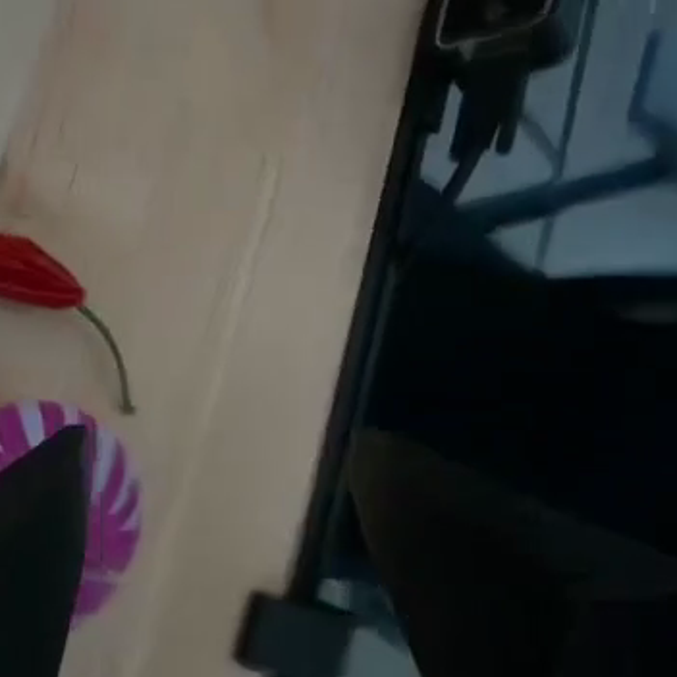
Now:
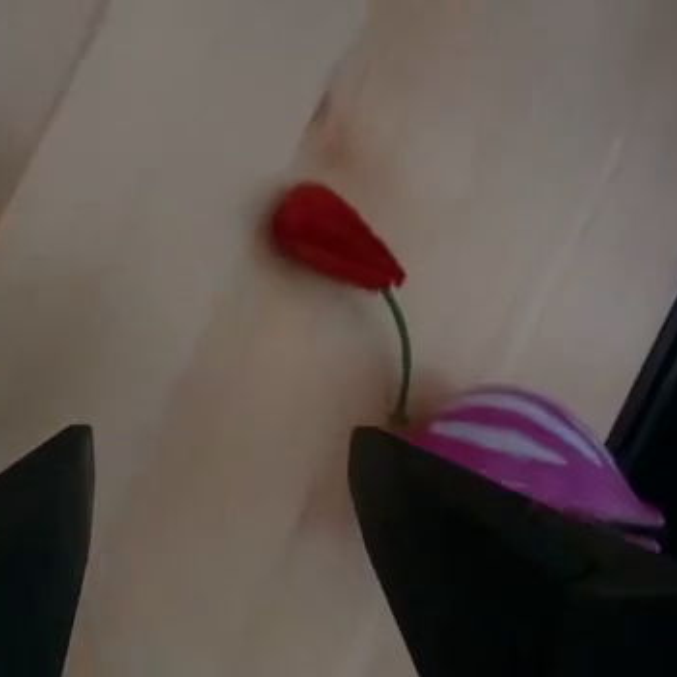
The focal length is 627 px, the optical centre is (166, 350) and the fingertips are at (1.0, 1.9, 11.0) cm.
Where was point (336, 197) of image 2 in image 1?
[22, 239]
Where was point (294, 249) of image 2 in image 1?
out of view
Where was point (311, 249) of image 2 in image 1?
[0, 283]
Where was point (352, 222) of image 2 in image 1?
[37, 257]
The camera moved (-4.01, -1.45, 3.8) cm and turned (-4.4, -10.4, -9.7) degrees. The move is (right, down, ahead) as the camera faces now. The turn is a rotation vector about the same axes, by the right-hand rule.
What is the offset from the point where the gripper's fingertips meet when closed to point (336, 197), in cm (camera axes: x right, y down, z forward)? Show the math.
In image 1: (22, 239)
Lens distortion: small
Corrected for the turn = (22, 239) rotated by (4.4, 10.4, 9.7) degrees = (161, 179)
Parallax in x = 161 - 336 = -175 px
Pixels from centre = 161 - 166 = -5 px
Depth = (focal length * move right - pixels from centre * move ahead) / parallax = (627 * (-4.01) - (-5) * 3.8) / (-175) = (-2514.27 - (-19)) / (-175) = -2495.27 / (-175) = 14.3 cm
Right of the camera = (x - centre x) * depth / focal length = (336 - 166) * 14.3 / 627 = 3.9 cm
Down from the camera = (y - centre y) * depth / focal length = (197 - 350) * 14.3 / 627 = -3.5 cm
Offset = (right, down, depth) - fingertips = (3.9, -3.5, 14.3) - (1.0, 1.9, 11.0) = (2.9, -5.4, 3.3) cm
Would closing now pinch that exact spot? no
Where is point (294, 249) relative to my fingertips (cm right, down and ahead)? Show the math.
In image 1: out of view, so can't triangulate
Depth ≈ 13.4 cm
Right of the camera = (x - centre x) * depth / focal length = (294 - 166) * 13.4 / 627 = 2.7 cm
Down from the camera = (y - centre y) * depth / focal length = (249 - 350) * 13.4 / 627 = -2.2 cm
Offset = (right, down, depth) - fingertips = (2.7, -2.2, 13.4) - (1.0, 1.9, 11.0) = (1.7, -4.1, 2.4) cm
Would closing now pinch that exact spot? no
